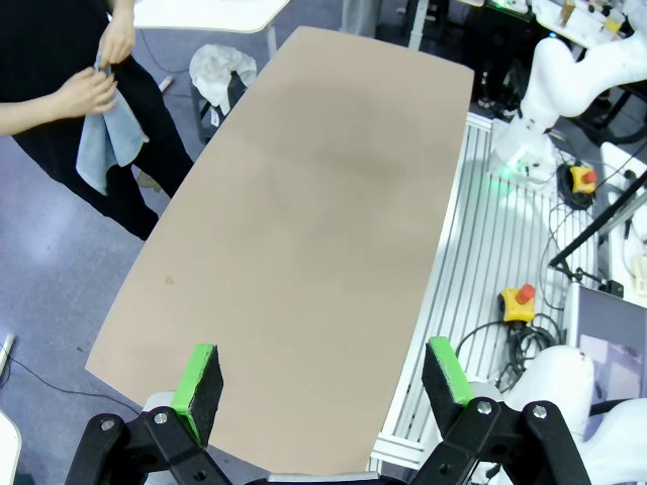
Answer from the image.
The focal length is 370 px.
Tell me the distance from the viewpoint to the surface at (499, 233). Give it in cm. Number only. 93
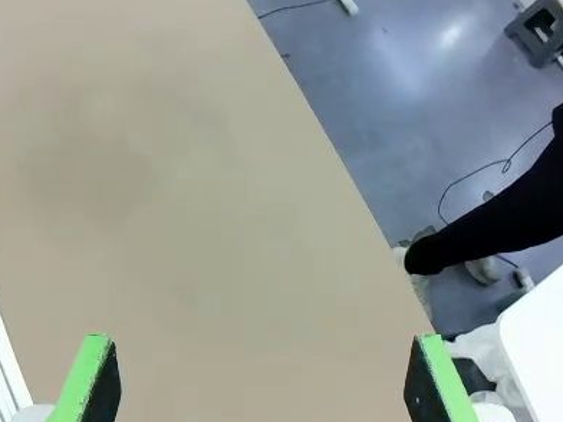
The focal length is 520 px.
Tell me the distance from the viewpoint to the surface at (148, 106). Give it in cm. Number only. 82
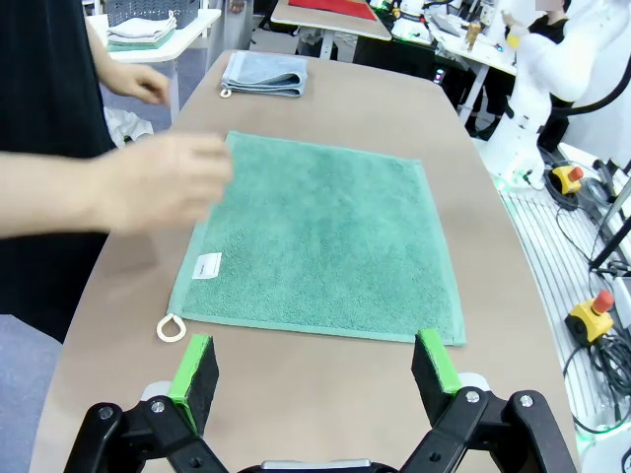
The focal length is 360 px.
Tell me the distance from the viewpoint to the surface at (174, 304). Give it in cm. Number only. 36
